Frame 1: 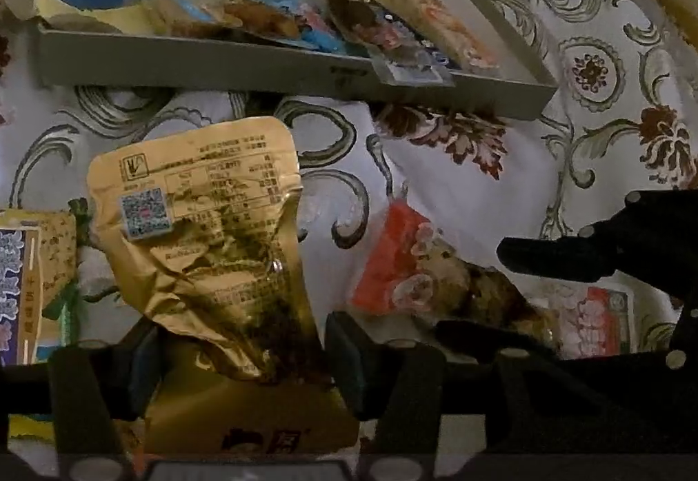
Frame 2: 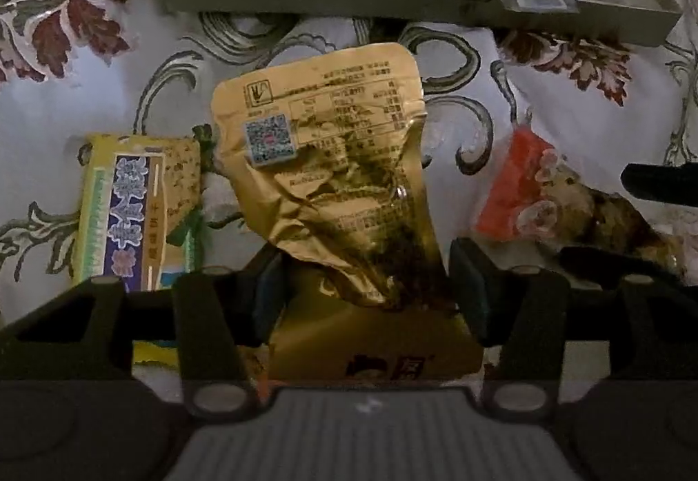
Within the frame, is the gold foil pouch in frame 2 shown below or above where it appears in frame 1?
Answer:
above
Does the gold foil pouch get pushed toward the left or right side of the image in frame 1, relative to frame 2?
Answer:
left
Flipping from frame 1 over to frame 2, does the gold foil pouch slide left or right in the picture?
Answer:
right
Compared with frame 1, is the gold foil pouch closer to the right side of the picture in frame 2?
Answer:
yes
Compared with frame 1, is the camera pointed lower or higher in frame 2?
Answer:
lower
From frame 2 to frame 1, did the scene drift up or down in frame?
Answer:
down
